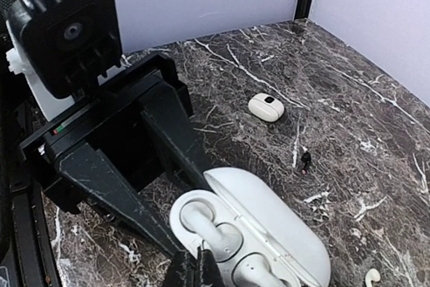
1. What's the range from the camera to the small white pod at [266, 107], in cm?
43.8 centimetres
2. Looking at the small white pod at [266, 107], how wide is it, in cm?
5.5 centimetres
